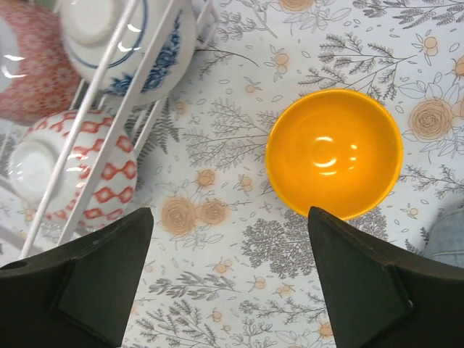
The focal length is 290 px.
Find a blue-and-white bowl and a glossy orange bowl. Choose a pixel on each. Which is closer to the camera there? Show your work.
Blue-and-white bowl: pixel (89, 21), depth ≈ 20.1 cm
Glossy orange bowl: pixel (334, 148), depth ≈ 27.1 cm
Compare the depths: 20.1 < 27.1
Closer to the camera: blue-and-white bowl
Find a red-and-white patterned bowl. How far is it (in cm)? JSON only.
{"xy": [32, 159], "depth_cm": 22.6}
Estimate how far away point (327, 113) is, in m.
0.25
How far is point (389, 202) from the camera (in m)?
0.29
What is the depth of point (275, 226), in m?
0.31
